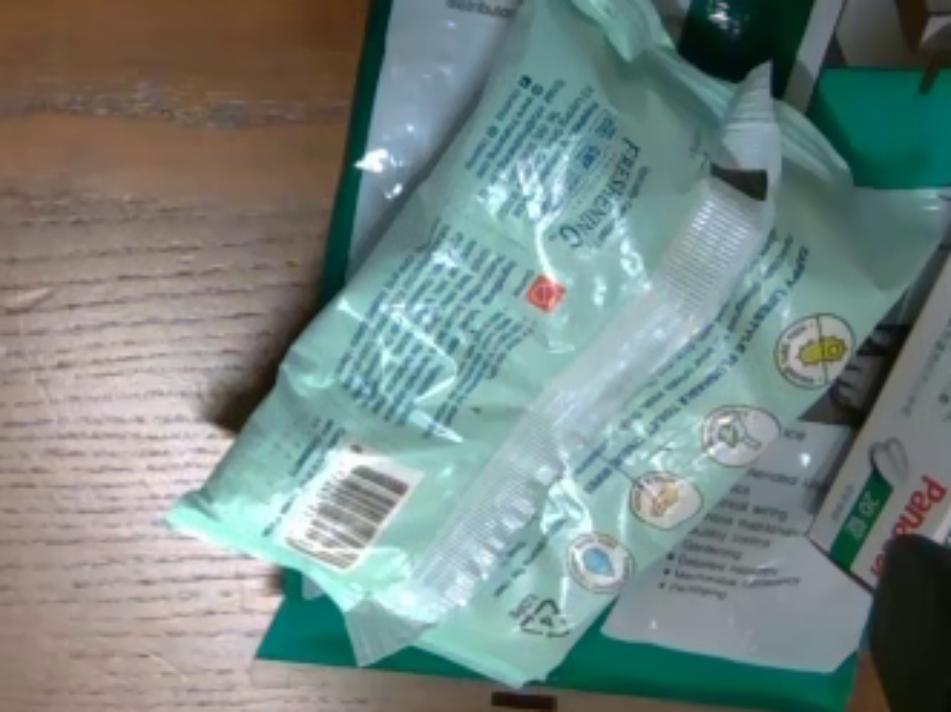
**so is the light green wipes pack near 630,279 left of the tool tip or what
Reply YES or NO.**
NO

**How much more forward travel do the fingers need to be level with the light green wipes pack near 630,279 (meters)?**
0.064 m

